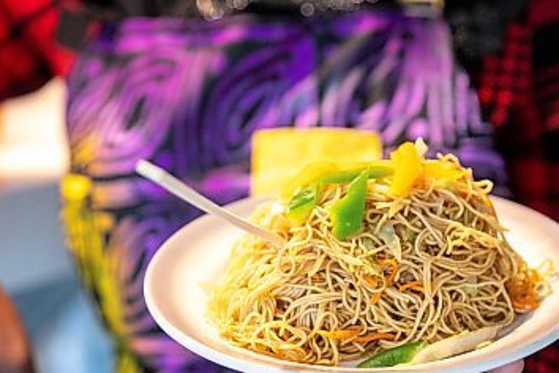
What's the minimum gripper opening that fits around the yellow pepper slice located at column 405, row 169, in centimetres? 1.7 cm
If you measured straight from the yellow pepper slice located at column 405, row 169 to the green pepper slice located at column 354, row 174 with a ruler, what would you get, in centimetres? 3.0 cm
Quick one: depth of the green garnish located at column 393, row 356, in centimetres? 87.0 cm
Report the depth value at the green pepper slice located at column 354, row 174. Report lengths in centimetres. 92.8 cm
